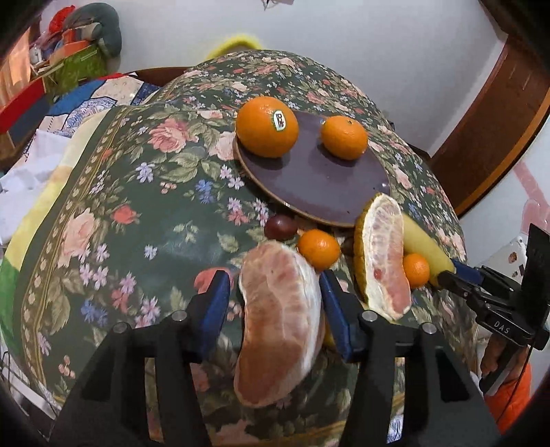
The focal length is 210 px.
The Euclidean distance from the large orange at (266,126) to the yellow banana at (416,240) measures 182 mm.
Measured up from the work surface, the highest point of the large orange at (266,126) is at 54 mm.
